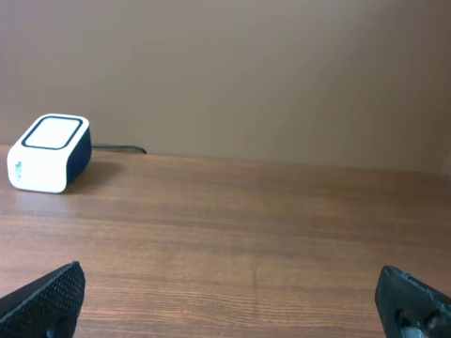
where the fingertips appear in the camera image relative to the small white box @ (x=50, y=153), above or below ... Below.
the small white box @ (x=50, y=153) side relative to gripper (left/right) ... Left.
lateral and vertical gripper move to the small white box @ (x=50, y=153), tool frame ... Left by 11in, down by 4in.
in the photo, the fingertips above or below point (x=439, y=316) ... Above.
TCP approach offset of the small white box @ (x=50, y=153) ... 14in.
